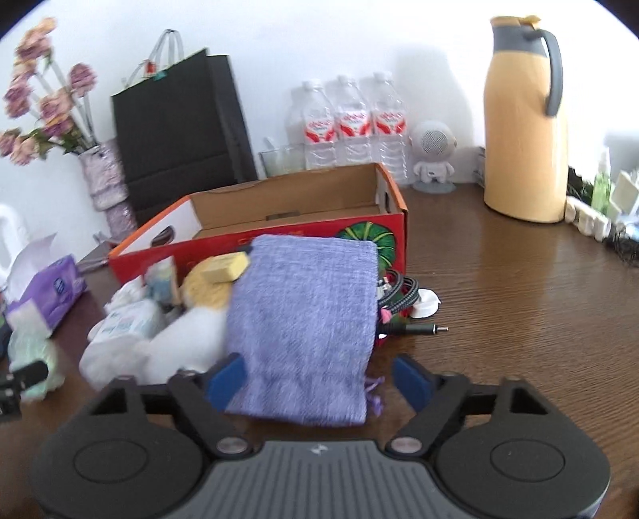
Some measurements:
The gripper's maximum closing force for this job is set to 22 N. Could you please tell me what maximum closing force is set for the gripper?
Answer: The maximum closing force is set to 22 N.
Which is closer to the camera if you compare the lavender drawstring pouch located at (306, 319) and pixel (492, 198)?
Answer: The lavender drawstring pouch located at (306, 319)
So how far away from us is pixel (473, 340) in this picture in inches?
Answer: 8 inches
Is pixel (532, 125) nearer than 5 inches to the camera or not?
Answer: No
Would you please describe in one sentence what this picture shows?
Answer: A gripper faces a cluttered dark wooden table holding a red open box, a bluish-purple fabric pouch, water bottles, a black paper bag, a vase of flowers and a tall yellow jug.
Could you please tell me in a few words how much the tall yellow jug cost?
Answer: Can't tell from the photo.
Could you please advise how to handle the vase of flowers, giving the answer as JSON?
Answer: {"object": "vase of flowers", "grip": "hold the vase body, not the stems or petals", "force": "gentle but secure", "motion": "keep upright and move slowly"}
